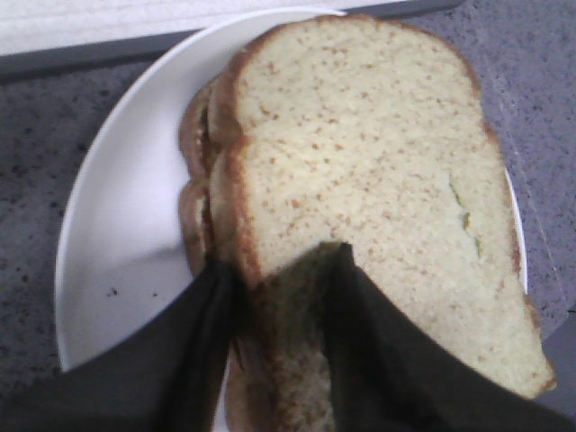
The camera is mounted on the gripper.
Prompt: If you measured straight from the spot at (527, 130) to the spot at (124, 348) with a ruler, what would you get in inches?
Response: About 9.3in.

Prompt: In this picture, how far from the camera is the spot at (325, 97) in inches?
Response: About 5.2in.

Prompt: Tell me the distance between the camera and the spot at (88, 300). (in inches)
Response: About 4.6in.

